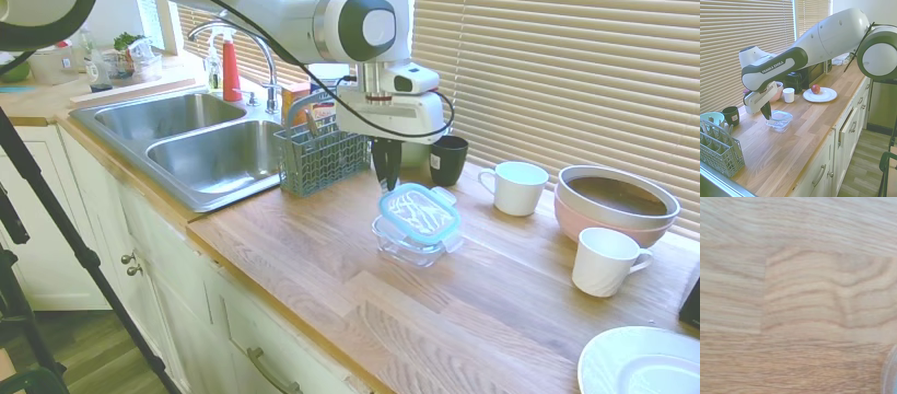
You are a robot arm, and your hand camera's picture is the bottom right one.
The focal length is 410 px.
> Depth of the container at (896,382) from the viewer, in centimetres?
about 23.7 centimetres
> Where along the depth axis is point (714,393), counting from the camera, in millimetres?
about 227 millimetres
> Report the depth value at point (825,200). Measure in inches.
about 9.3 inches
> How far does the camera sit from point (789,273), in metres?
about 0.233 metres
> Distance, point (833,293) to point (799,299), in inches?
about 0.8 inches
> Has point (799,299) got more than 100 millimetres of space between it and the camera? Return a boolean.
true
